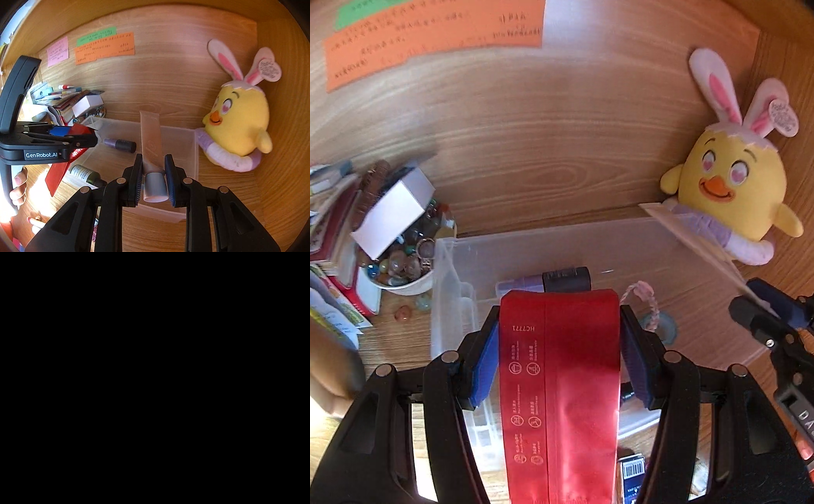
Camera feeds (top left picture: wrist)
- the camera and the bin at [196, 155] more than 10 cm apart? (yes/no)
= yes
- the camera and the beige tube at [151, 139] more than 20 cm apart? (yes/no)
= no
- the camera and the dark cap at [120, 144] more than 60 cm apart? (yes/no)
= no
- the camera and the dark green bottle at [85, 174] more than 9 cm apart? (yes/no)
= yes
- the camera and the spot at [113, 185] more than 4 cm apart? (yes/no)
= yes
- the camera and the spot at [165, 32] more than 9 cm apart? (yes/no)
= yes
